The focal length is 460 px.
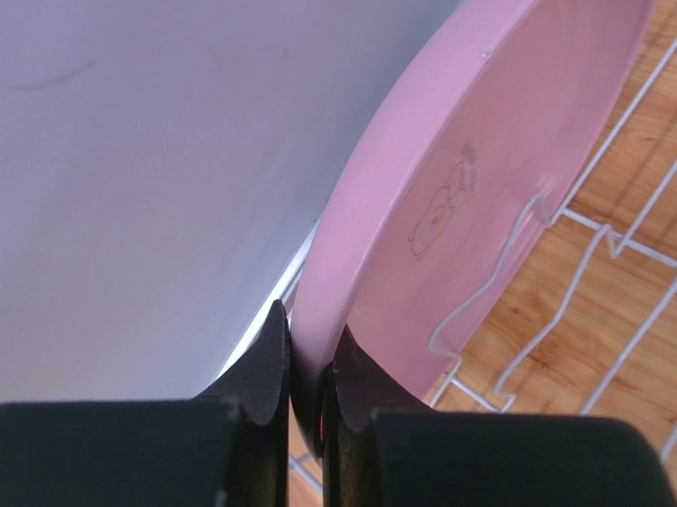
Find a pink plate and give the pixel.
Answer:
(482, 158)

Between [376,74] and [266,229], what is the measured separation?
0.126m

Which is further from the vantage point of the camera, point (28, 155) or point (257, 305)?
point (257, 305)

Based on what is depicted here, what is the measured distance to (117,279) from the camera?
0.767ft

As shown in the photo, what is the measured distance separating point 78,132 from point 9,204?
0.129 feet

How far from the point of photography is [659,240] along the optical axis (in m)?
0.250

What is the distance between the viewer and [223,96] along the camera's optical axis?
0.738 ft

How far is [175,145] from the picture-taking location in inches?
8.61

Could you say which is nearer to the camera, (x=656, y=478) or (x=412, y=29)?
(x=656, y=478)

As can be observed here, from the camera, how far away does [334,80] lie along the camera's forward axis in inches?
10.95

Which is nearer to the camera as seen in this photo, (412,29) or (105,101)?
(105,101)

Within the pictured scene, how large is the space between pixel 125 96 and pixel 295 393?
0.538 feet

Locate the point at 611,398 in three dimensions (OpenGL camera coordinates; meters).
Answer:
(0.144, -0.077, -0.247)

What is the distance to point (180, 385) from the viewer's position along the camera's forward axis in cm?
32.0

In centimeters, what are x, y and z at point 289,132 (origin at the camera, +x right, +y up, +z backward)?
(-3.0, 7.2, -27.3)

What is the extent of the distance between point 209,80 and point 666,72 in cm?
24.7

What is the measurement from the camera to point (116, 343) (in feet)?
0.840

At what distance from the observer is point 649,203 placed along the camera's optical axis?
0.254 metres
